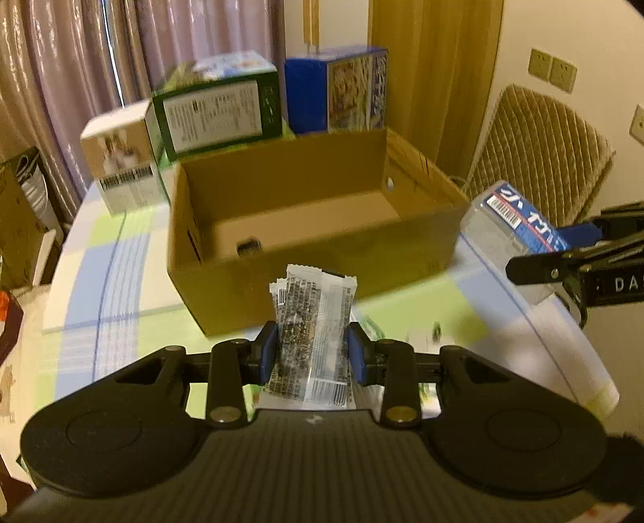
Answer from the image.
[request] depth from camera for the spot at pixel column 542, row 235
[reply] 6.4 inches
[request] depth from camera for the spot at pixel column 496, row 41
[reply] 26.0 inches
[request] depth from camera for the spot at pixel column 380, row 279
[reply] 14.1 inches
[request] depth from camera for the spot at pixel column 150, row 58
[reply] 39.4 inches
[request] depth from camera for the spot at pixel column 417, row 312
[reply] 14.4 inches
[request] depth from camera for the spot at pixel column 438, row 230
[reply] 12.9 inches
